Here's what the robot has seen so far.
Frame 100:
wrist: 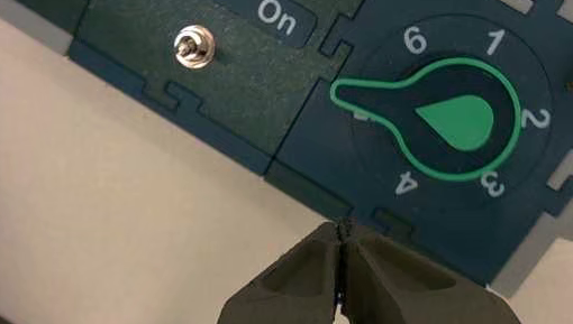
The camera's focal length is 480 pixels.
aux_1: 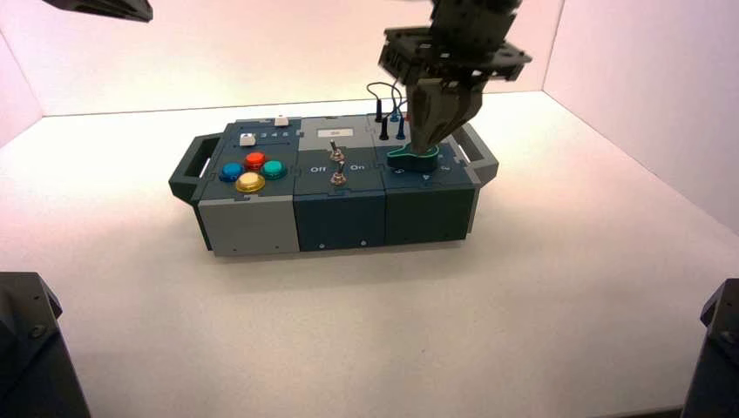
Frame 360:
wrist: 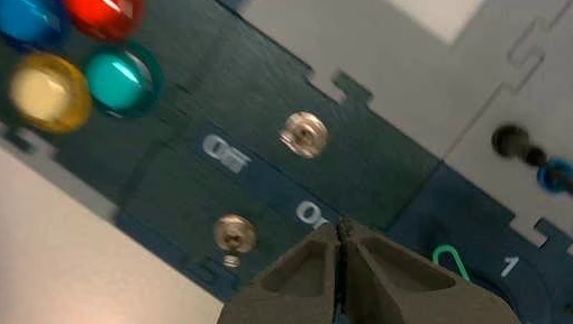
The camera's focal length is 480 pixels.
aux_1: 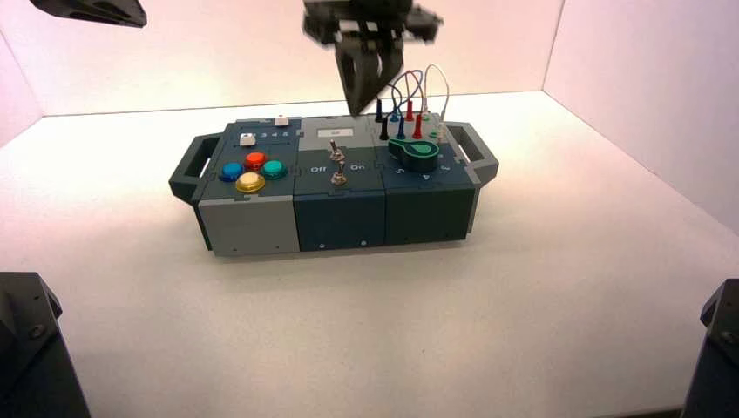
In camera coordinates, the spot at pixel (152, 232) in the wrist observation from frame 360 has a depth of 21.8 cm.
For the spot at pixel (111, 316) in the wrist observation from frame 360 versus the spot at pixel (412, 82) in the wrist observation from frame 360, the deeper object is the spot at pixel (111, 316) in the wrist observation from frame 360.
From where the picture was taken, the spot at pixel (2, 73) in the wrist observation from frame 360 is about 21.2 cm away.
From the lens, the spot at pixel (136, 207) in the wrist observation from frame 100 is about 31.2 cm away.
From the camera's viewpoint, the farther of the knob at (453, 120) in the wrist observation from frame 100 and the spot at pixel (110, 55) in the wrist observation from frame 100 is the spot at pixel (110, 55) in the wrist observation from frame 100.
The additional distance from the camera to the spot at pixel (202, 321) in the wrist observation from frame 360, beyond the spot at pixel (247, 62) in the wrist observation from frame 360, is 13.4 cm.
